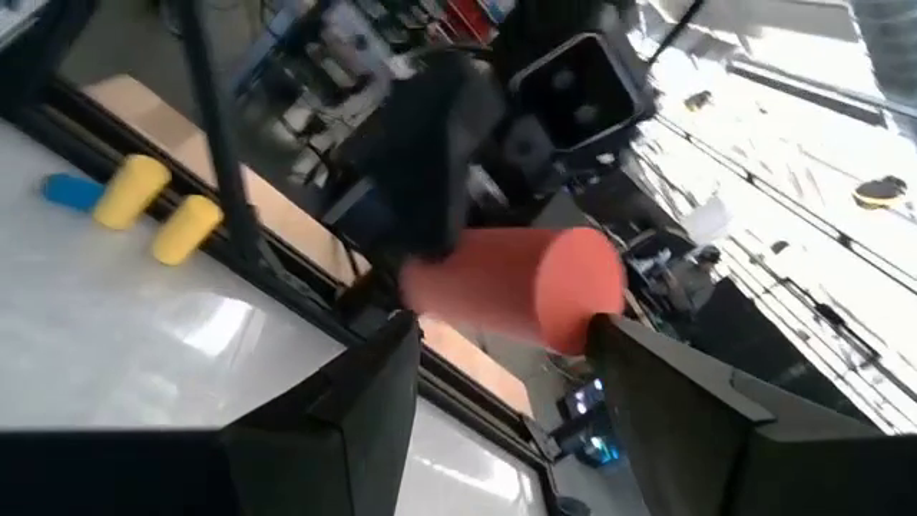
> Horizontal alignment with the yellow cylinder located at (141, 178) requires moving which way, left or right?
Left, as far as I can tell.
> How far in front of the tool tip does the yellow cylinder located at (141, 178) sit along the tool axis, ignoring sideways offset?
Estimated 261 millimeters.
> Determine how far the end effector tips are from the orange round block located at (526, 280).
About 16 millimeters.
